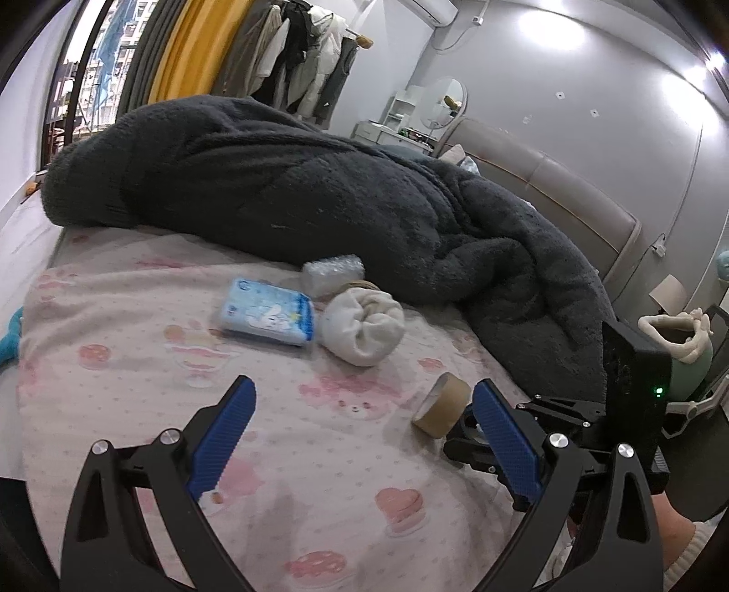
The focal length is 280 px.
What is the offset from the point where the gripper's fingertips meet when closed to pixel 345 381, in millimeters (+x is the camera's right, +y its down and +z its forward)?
(-13, 24, 72)

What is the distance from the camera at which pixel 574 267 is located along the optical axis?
10.82 inches

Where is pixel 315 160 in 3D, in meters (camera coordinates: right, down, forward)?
(-0.055, -0.161, 0.288)

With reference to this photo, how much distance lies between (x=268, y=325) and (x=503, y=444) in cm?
17.4

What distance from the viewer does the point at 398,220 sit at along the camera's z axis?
313 millimetres

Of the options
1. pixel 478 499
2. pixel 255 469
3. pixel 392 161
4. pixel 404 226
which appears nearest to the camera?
pixel 255 469

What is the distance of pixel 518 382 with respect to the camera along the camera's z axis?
0.285 m

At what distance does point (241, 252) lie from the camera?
0.293 meters

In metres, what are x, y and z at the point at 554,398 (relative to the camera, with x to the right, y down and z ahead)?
(0.172, 0.087, 0.199)

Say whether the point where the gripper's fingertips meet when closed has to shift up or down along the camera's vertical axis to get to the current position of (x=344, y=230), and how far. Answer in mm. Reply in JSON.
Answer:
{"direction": "up", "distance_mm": 110}

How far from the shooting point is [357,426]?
0.171 metres

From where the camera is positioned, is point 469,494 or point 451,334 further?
point 451,334

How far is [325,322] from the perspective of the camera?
0.221 metres

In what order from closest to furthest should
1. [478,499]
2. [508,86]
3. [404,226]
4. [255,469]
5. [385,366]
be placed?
[255,469]
[478,499]
[385,366]
[404,226]
[508,86]

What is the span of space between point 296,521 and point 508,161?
6.553 ft

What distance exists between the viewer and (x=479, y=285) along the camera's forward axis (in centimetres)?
34.7

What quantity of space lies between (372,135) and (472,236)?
6.925 ft

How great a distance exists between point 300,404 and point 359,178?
0.828 feet

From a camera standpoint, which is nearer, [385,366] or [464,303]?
[385,366]

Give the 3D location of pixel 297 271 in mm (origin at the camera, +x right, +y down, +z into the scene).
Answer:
(-71, -34, 300)

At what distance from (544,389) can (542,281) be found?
0.450 ft

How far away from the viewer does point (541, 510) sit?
0.040 meters

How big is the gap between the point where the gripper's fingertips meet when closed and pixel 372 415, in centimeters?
6.9

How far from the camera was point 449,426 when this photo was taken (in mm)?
166

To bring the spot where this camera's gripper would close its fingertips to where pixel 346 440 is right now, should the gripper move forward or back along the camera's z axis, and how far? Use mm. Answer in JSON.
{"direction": "forward", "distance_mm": 28}

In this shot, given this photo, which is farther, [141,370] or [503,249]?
[503,249]

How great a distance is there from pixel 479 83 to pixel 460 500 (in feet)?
8.368
